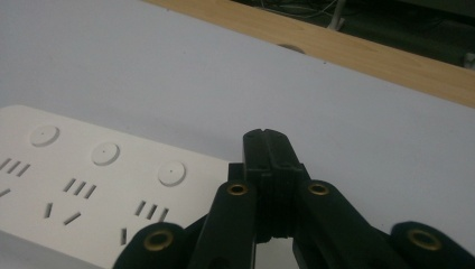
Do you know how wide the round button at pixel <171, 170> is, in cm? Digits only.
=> 1.4
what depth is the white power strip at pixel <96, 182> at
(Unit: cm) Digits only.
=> 12.8
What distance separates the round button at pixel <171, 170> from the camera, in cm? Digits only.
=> 13.2
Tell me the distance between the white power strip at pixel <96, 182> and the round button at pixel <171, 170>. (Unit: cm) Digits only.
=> 3.9
